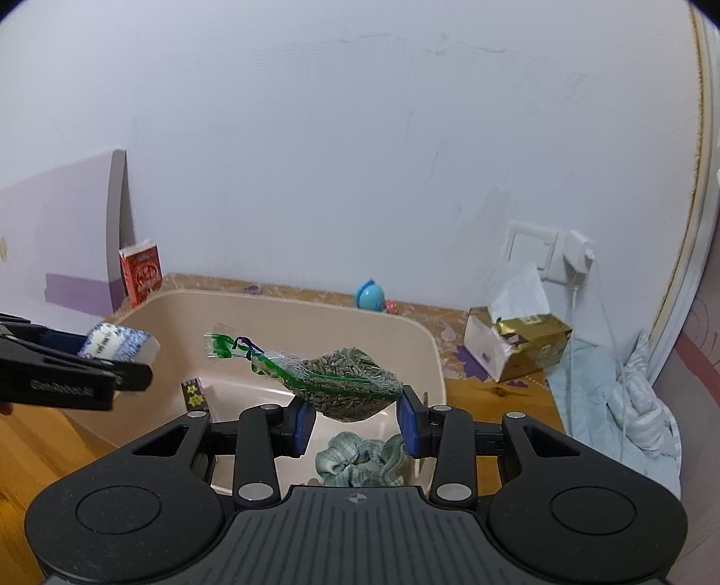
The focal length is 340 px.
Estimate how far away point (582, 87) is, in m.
0.356
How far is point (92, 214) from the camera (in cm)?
55.3
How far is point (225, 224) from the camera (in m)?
0.596
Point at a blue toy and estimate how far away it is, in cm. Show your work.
Location: (371, 295)
Edge pixels: (354, 295), (384, 295)
Span in pixels = 384 − 354 = 30 px
Actual span ≈ 4.5 cm
Distance from the camera = focal length × actual span ÷ span in pixels = 340 × 4.5 ÷ 30 = 51.0 cm
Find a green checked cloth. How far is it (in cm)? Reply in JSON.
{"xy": [360, 461], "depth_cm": 27.3}
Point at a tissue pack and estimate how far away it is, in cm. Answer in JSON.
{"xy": [119, 344], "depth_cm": 19.5}
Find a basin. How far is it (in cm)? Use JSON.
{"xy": [286, 305], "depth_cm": 32.6}
